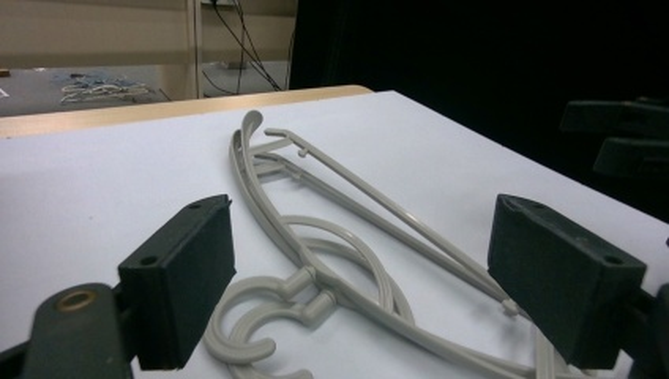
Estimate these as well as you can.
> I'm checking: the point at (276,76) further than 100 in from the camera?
nope
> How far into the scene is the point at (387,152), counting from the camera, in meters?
approx. 0.468 m
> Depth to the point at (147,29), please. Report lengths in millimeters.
approx. 1437 mm
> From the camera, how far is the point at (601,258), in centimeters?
approx. 6.5 cm
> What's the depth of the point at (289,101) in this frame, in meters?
approx. 0.603 m
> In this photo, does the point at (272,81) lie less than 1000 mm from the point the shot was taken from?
nope
